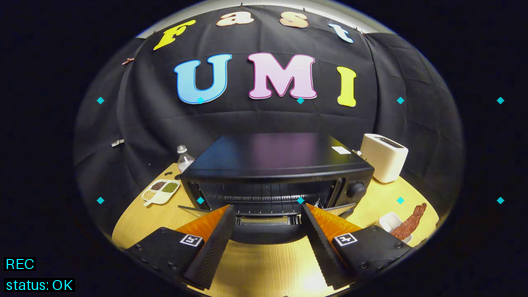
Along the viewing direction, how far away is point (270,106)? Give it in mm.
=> 647 mm
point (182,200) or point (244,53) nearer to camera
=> Point (182,200)
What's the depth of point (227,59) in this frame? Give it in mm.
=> 504 mm
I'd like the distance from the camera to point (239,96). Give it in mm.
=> 610 mm
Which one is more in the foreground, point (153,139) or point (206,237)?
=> Point (206,237)
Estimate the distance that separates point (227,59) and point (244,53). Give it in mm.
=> 99 mm
